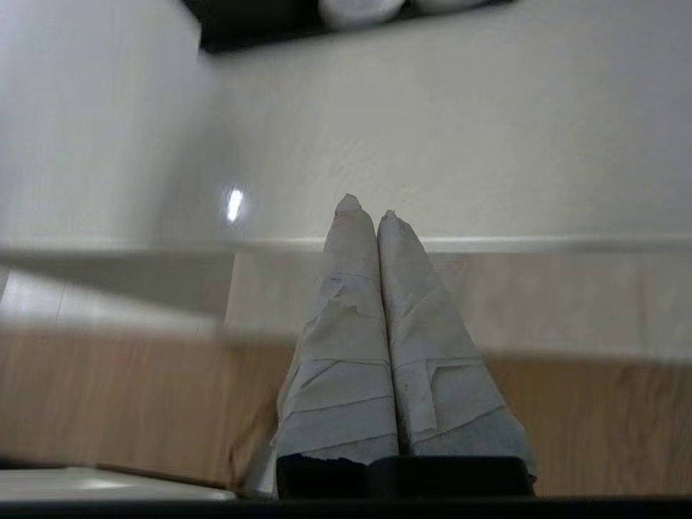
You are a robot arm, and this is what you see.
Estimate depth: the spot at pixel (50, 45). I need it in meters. Looks like 0.649 meters.
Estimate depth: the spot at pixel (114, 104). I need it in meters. Looks like 0.572 meters.
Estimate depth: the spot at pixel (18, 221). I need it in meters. Looks like 0.571 meters.
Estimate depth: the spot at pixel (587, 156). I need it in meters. Looks like 0.380 meters.
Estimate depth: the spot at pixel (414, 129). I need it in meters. Looks like 0.436 meters.
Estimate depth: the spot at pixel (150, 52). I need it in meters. Looks like 0.577 meters.
